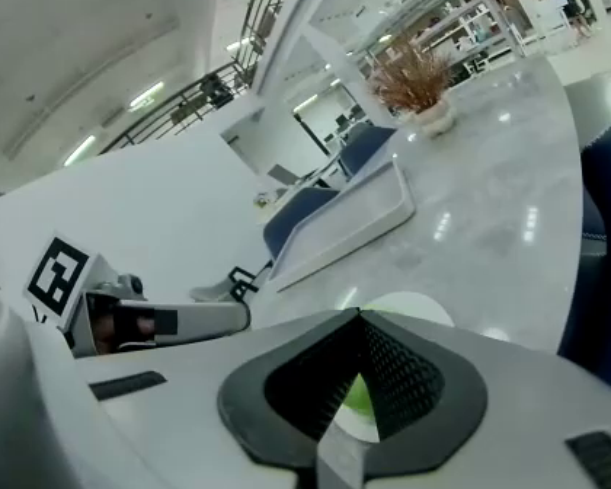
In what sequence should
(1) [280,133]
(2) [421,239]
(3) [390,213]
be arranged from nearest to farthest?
(2) [421,239] < (3) [390,213] < (1) [280,133]

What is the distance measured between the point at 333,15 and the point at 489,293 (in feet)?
16.185

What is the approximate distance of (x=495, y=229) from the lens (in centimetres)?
18.3

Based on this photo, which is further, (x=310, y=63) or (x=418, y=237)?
(x=310, y=63)

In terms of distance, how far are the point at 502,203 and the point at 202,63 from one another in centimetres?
730.8

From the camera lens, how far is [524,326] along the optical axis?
114mm

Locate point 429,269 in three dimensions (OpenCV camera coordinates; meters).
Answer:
(0.143, 0.035, 0.232)

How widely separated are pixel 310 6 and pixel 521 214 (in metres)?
3.629

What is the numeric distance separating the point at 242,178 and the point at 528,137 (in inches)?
128.26

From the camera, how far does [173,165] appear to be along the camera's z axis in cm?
268.7

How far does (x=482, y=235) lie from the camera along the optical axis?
195 millimetres

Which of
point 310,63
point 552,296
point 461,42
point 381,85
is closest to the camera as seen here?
point 552,296

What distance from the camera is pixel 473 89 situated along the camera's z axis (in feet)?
1.630

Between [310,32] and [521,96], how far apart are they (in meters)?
3.484

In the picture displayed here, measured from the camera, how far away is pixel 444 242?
237 millimetres

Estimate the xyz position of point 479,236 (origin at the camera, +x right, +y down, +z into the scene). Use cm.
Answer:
(19.3, -0.2, 19.8)

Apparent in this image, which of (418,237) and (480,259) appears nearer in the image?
(480,259)

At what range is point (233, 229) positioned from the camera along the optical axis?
9.870 ft

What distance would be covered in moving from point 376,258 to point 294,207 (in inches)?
22.45

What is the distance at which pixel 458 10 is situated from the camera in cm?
104.1

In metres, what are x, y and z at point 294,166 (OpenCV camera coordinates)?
(-0.334, -2.001, 5.522)

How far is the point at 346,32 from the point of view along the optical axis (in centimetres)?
348.5

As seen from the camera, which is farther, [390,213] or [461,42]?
[461,42]
